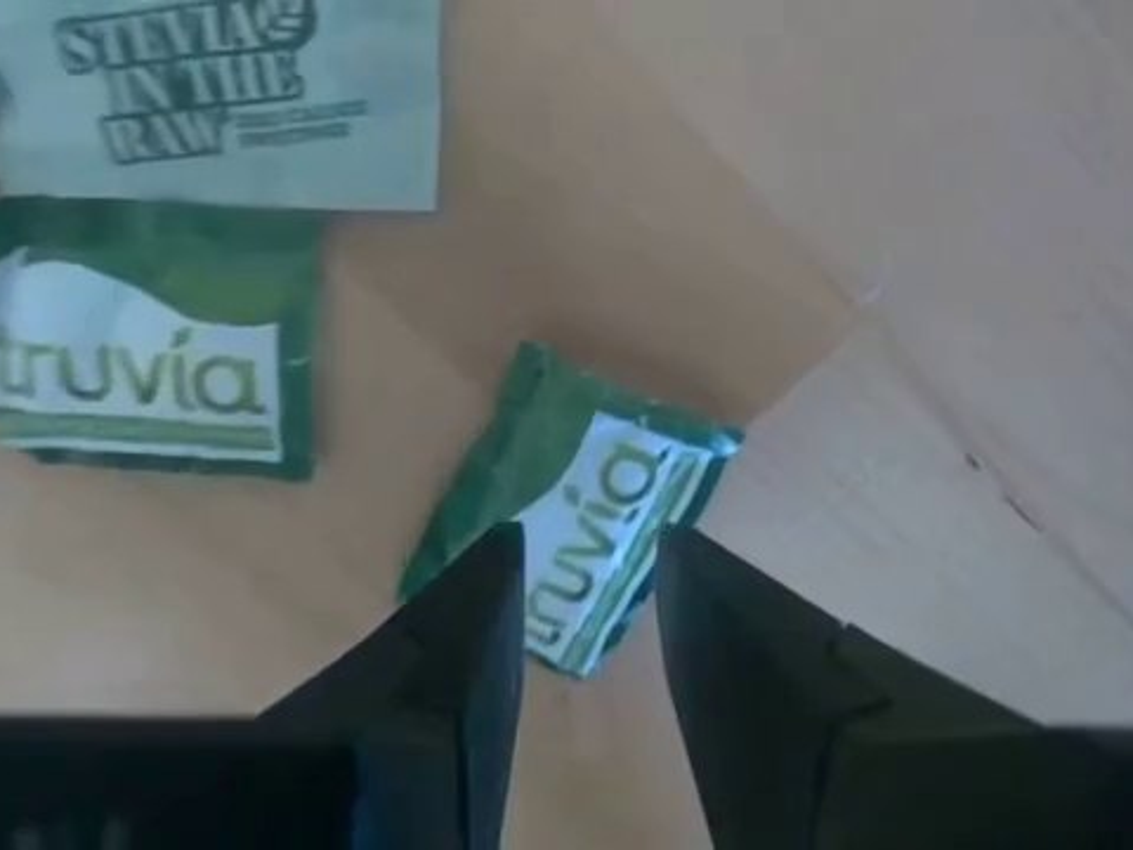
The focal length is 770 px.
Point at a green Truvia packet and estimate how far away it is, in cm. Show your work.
Position in the image: (149, 298)
Edge pixels: (138, 466), (150, 204)
Span in pixels = √((150 − 138)² + (466 − 204)²) = 262 px
Actual span ≈ 3.8 cm
Distance = focal length × actual span ÷ span in pixels = 770 × 3.8 ÷ 262 = 11.2 cm
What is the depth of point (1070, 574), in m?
0.12
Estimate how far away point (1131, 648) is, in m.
0.13
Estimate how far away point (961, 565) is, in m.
0.12
